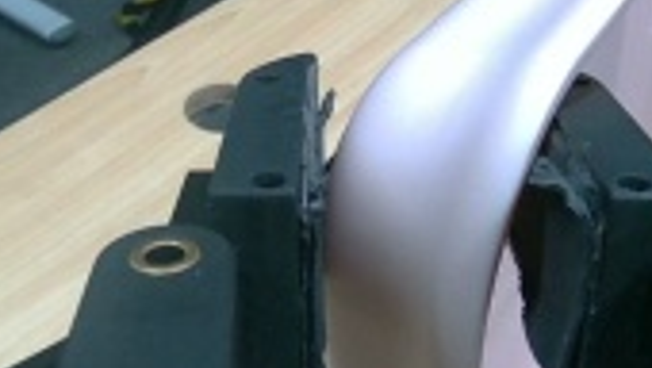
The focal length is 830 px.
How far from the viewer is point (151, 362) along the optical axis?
0.063 m

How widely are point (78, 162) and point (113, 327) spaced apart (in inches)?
17.03

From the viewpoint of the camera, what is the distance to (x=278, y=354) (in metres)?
0.086

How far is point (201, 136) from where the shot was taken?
503 mm

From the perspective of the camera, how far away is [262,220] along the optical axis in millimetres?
83

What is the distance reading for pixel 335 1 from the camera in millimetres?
621

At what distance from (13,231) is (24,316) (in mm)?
57

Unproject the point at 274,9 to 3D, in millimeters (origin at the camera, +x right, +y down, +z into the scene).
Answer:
(-38, -129, 607)

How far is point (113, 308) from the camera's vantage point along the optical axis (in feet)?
0.228

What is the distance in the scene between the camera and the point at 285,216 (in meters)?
0.083

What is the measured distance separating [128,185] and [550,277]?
404 mm

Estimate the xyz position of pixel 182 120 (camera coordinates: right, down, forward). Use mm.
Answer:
(-88, -39, 512)

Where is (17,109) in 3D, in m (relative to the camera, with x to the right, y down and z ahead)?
(-0.541, -0.132, 1.464)

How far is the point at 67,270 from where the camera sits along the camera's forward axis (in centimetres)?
42.4

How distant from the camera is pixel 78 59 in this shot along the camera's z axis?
5.162 ft
